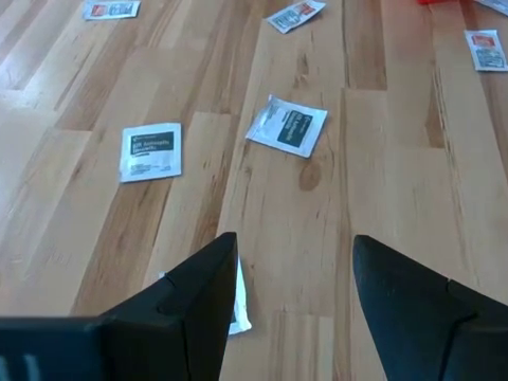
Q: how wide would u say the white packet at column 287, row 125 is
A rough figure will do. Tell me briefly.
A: 2 inches or so.
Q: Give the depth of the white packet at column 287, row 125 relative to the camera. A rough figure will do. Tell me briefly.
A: Roughly 12 inches from the viewpoint.
